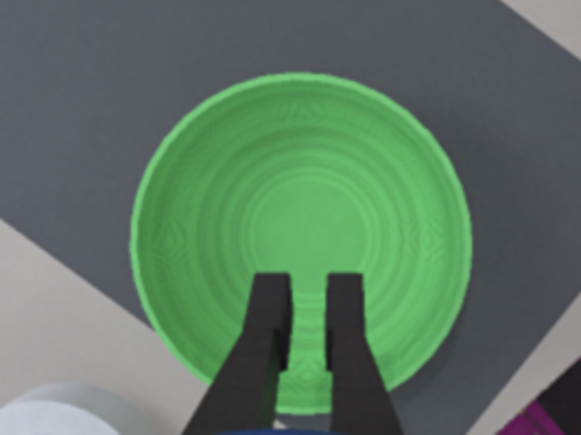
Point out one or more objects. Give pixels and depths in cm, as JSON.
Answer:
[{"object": "bowl", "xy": [306, 217], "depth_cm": 25.2}]

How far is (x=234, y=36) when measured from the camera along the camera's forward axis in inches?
10.11

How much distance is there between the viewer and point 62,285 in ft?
0.925

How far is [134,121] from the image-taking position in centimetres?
26.9

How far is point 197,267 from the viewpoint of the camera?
248 millimetres

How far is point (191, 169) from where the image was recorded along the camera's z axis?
236mm
